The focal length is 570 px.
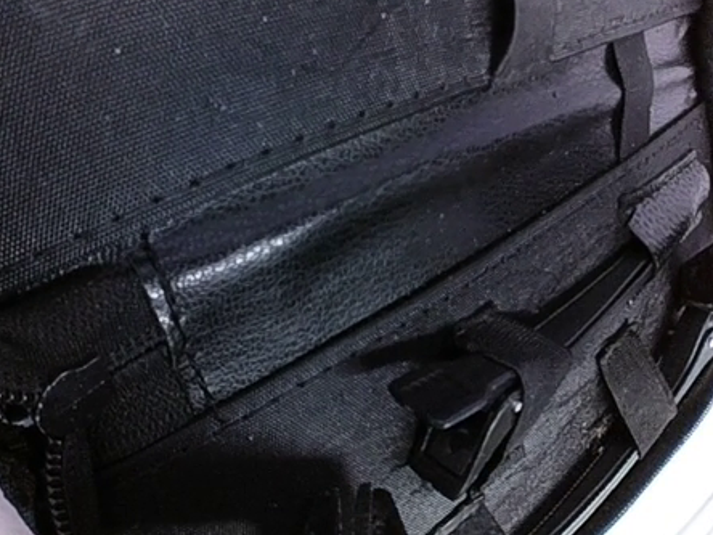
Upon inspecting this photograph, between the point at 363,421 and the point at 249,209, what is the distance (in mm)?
43

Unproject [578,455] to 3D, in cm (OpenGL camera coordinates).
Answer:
(5.7, -4.9, -13.4)

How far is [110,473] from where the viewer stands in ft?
0.240

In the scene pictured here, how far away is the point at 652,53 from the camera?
0.438ft

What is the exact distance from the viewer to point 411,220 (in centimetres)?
9.6

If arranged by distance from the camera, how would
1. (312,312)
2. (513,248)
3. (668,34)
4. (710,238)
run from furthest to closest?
(710,238) > (668,34) > (513,248) > (312,312)

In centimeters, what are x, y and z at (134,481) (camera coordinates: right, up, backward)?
(-3.3, -3.2, -7.6)

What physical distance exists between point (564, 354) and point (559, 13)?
6.8 centimetres

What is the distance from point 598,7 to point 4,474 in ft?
0.463

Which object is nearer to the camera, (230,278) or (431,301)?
(230,278)

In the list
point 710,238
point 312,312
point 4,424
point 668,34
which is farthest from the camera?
point 710,238

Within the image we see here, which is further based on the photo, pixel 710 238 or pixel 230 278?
pixel 710 238

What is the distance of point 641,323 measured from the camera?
144 millimetres

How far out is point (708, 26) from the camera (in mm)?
144

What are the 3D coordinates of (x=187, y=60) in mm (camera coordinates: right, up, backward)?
(-21, 25, -65)

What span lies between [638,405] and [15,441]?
141 mm

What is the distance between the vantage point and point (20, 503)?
0.068 meters

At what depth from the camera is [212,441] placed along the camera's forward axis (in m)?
0.082

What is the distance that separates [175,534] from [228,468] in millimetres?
14

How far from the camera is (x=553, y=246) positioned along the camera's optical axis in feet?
0.393

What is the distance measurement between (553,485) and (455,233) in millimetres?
74

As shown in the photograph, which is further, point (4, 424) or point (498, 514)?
point (498, 514)

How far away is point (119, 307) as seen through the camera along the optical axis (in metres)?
0.070
